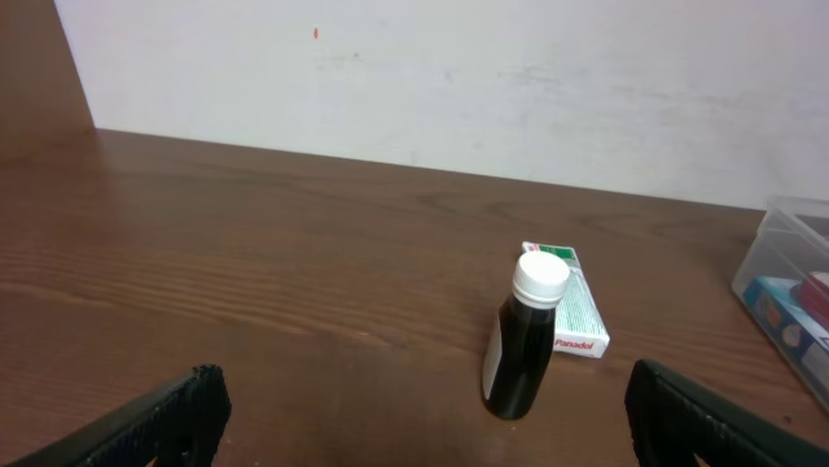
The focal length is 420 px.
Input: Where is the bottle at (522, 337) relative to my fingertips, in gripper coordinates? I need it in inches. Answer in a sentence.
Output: You'd move 2.4 inches to the right, 3.5 inches down and 4.8 inches forward.
